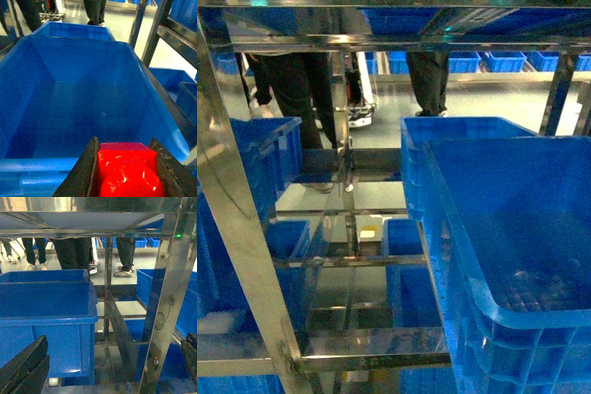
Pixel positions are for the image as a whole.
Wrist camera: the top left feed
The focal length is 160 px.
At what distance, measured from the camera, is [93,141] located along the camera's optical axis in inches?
3.47

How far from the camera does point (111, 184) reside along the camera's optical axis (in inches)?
2.57

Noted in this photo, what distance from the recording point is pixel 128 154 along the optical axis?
0.08m

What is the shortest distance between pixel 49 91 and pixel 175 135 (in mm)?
442

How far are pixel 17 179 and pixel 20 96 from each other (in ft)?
0.94

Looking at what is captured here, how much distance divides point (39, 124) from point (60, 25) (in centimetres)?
67.0

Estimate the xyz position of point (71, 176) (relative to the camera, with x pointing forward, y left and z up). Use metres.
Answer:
(0.067, 0.011, -0.032)

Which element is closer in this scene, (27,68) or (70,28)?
(27,68)

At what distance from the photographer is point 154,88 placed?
34.4cm

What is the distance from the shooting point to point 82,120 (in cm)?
48.9

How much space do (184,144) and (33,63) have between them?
1.587ft

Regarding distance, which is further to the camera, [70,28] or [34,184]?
[70,28]

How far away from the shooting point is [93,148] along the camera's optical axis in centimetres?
8.2

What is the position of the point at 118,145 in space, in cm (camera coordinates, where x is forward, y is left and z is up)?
(8.9, -1.1, -2.6)

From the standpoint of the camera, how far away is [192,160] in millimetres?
422

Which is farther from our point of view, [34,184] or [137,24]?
[137,24]

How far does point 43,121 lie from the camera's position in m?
0.47
